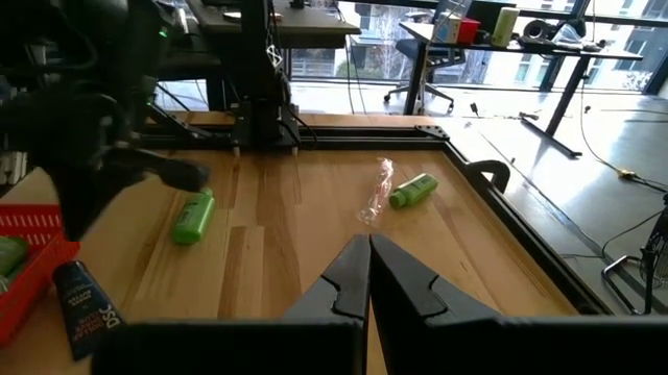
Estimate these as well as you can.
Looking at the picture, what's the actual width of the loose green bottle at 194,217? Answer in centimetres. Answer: about 3.9cm
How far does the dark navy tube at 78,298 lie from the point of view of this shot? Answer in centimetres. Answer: about 32.5cm
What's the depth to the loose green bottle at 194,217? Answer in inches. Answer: about 17.1in
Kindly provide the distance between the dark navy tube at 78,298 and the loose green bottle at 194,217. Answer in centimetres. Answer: about 14.6cm
